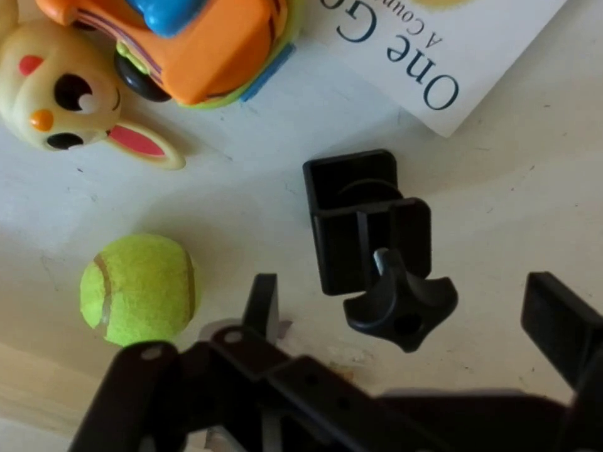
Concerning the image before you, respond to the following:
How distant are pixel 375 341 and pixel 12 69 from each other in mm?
263

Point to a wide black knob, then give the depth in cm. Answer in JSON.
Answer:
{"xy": [402, 304], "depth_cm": 16.1}

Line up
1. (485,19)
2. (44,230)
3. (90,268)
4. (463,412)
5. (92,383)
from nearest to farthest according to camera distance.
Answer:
(463,412)
(485,19)
(90,268)
(44,230)
(92,383)

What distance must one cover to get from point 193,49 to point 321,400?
127 millimetres

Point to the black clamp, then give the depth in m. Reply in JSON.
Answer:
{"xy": [374, 233], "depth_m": 0.203}

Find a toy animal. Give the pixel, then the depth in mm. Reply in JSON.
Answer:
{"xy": [59, 91], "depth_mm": 193}

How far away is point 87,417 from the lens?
0.089 m

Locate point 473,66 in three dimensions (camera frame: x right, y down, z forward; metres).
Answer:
(0.086, -0.080, 0.227)

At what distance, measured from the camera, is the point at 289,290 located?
301mm

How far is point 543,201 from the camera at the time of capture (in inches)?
11.09

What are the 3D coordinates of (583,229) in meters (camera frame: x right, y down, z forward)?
(0.184, 0.002, 0.293)

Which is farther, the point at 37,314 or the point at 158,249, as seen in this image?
the point at 37,314

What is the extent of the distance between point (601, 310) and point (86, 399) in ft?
1.197

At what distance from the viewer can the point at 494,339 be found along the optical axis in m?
0.336

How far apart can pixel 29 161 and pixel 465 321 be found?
0.291 m

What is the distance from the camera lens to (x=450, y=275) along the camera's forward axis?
30.5 cm

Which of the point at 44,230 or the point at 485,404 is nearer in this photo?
the point at 485,404

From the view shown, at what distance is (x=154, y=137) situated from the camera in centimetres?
23.8

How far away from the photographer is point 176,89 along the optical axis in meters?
0.165

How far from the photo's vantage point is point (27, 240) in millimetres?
271
